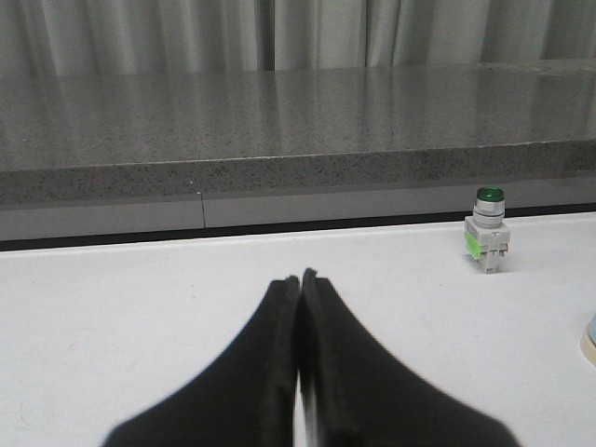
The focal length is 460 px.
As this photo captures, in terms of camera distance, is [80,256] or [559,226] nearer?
[80,256]

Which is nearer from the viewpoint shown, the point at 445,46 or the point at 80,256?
the point at 80,256

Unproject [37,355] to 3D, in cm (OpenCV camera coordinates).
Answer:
(-20.6, 12.0, 36.3)

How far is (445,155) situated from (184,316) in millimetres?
324

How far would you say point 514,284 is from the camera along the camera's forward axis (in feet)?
1.426

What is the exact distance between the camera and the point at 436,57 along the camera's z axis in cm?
115.4

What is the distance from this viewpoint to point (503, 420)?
29.5cm

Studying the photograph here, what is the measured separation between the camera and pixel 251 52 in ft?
3.459

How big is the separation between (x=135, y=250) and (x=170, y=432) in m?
0.482

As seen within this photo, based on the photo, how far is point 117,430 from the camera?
0.195 ft

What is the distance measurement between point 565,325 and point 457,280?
9.5 centimetres

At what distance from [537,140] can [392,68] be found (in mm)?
586

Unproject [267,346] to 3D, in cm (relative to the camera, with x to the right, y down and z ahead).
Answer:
(-0.6, 2.7, 8.5)

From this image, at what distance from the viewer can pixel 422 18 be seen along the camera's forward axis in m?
1.093

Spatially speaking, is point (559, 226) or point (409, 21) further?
point (409, 21)

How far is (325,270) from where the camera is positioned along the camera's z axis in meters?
0.466

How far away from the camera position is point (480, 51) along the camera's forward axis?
1.118m

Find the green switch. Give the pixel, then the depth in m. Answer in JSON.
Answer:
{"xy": [487, 230], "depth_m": 0.434}
